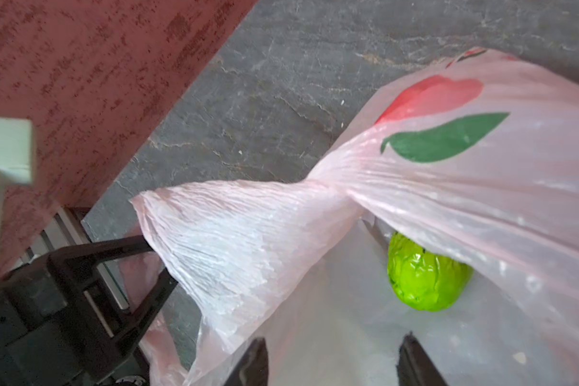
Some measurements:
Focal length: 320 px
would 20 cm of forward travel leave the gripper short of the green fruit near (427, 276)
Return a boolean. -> false
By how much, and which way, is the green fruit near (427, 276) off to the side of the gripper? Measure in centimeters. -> 8.1 cm right
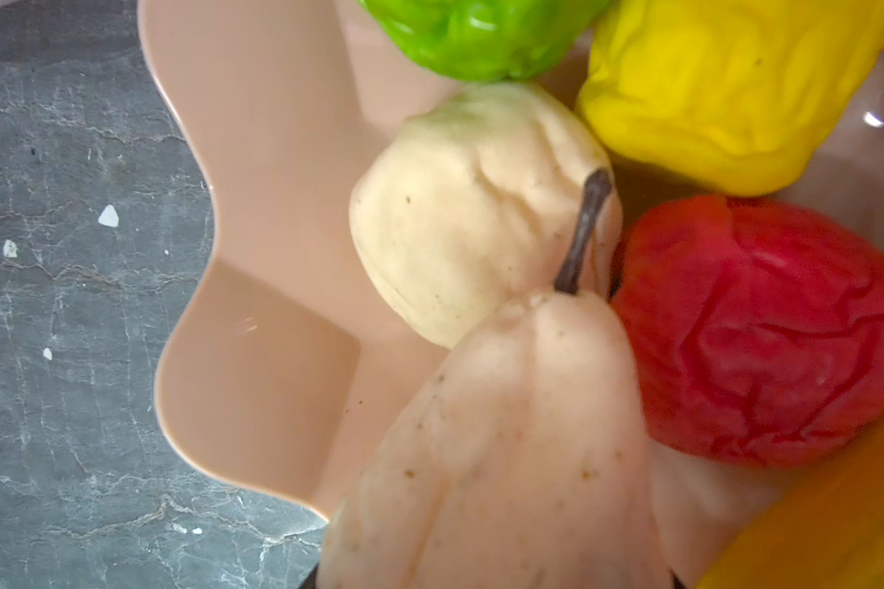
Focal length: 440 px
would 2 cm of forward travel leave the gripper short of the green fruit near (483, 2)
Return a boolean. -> true
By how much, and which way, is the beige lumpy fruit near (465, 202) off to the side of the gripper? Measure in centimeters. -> 0.2 cm left
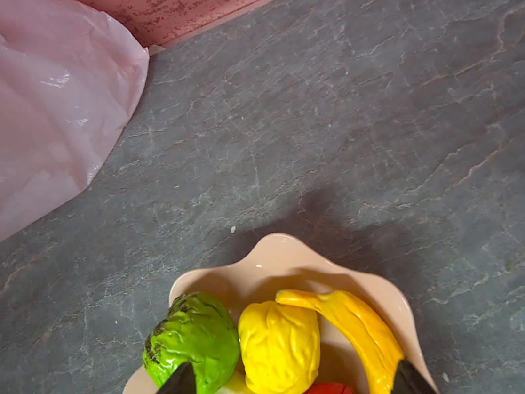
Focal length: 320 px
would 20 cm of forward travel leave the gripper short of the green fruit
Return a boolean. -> false
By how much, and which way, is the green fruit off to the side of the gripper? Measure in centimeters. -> 6.3 cm left
